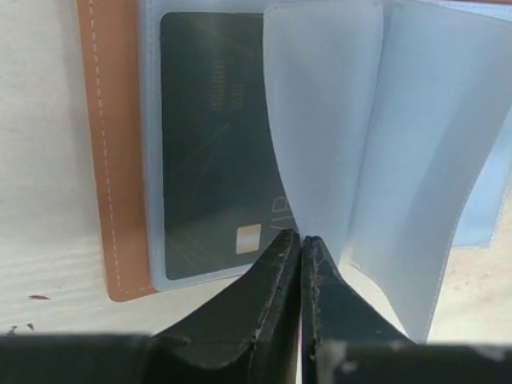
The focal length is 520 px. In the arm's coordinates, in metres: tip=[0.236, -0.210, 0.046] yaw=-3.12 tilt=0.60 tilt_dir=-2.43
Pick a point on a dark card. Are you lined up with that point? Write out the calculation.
Dark card: at (225, 202)
Going straight down, the gripper lands at: (255, 188)
Error right in the picture ≈ -0.010 m
Error up in the picture ≈ -0.003 m
Picture right, in the arm's axes = (cos(yaw), sin(yaw)) = (cos(-3.12), sin(-3.12)) = (-1.000, -0.022)
Picture up, in the arm's axes = (-sin(yaw), cos(yaw)) = (0.022, -1.000)
Move = error right * picture right + error up * picture up = -0.010 * (-1.000, -0.022) + (-0.003) * (0.022, -1.000) = (0.010, 0.003) m
New position = tip + move = (0.236, -0.210) + (0.010, 0.003) = (0.246, -0.207) m
Length of the move = sqrt(0.010^2 + 0.003^2) = 0.010 m
Lined up (within 0.02 m)? 0.010 < 0.02, so yes
